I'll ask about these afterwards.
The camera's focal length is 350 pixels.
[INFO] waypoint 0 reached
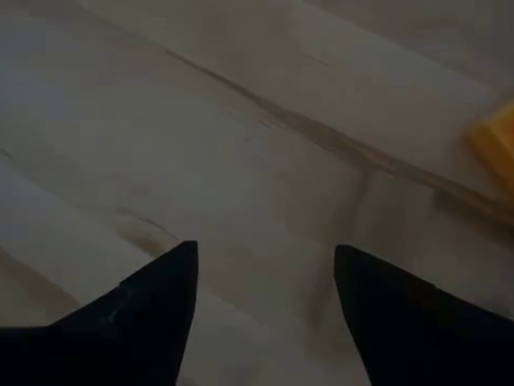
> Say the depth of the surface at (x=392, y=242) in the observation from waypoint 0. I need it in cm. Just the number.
14.7
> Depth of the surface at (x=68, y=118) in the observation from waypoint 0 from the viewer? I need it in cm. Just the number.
17.3
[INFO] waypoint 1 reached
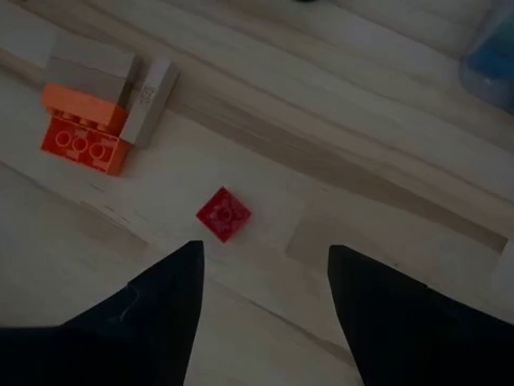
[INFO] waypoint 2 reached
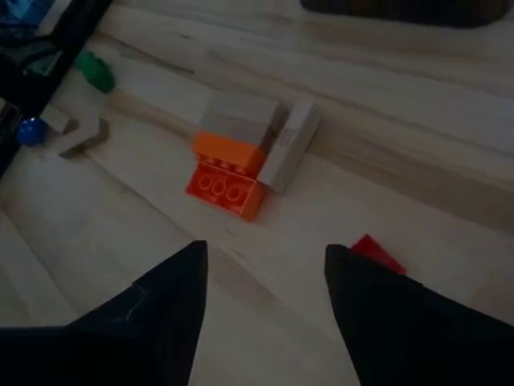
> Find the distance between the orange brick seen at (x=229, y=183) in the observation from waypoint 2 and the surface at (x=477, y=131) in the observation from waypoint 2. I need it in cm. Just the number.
18.1
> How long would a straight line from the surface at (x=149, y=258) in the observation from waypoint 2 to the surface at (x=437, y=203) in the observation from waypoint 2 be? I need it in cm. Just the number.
24.8
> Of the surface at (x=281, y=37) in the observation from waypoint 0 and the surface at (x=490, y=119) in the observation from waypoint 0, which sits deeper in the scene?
surface at (x=281, y=37) in the observation from waypoint 0
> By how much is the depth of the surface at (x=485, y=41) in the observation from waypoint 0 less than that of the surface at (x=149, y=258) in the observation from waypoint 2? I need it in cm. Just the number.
17.9
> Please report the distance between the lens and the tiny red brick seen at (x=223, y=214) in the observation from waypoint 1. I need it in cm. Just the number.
27.2
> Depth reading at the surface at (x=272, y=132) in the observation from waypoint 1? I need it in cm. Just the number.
29.6
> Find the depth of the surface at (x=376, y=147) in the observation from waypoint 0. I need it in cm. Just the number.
15.5
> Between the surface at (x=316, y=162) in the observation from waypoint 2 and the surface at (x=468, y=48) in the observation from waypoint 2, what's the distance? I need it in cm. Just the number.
13.6
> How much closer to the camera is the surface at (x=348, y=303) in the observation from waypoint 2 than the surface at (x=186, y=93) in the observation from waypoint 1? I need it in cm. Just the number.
21.2
